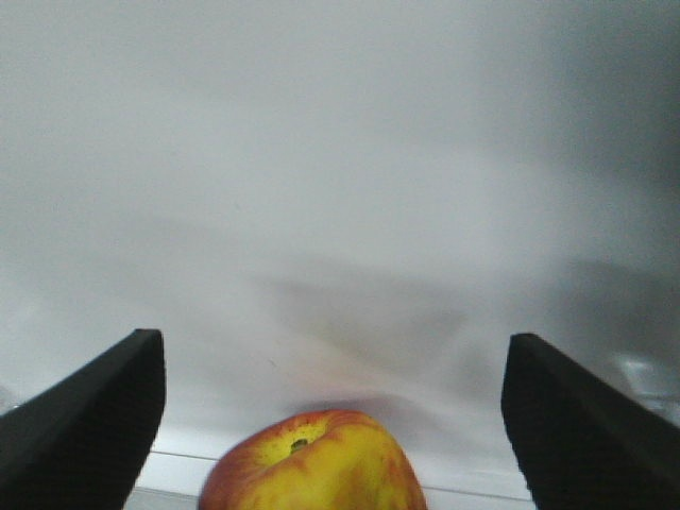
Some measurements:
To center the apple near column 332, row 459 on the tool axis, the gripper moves 0.002 m left and 0.053 m down.
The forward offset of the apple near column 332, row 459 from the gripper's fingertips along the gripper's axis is 0.028 m.
